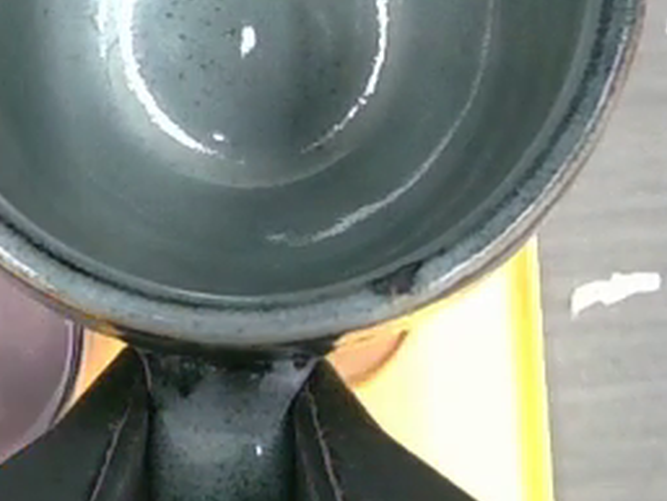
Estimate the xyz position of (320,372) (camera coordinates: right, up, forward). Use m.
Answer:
(-0.002, -0.015, 0.129)

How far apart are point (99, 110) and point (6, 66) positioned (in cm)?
1.3

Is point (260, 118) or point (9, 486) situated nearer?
point (9, 486)

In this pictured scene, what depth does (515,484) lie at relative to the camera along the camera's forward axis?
1.158 feet

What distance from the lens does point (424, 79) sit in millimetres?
122

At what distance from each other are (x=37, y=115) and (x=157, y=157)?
0.01 metres

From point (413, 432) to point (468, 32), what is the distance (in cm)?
24.6

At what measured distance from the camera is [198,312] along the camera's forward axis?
0.316 feet

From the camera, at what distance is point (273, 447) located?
4.61 inches

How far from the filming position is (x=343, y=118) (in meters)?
0.13

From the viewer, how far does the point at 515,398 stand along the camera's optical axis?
35.3 centimetres

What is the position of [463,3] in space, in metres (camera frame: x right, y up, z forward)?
(0.015, 0.029, 0.120)

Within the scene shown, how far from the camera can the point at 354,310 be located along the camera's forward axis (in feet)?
0.31

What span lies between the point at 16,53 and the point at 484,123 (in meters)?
0.05

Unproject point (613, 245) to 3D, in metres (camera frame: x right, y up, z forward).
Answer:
(0.095, 0.002, 0.360)

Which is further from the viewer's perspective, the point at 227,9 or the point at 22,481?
the point at 227,9

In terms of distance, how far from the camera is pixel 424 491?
0.09m

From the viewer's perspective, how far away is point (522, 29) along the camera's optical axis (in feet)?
0.37

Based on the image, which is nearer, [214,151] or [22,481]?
[22,481]

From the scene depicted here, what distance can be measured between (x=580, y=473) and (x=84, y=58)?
283mm

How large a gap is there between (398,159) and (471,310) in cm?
23.7
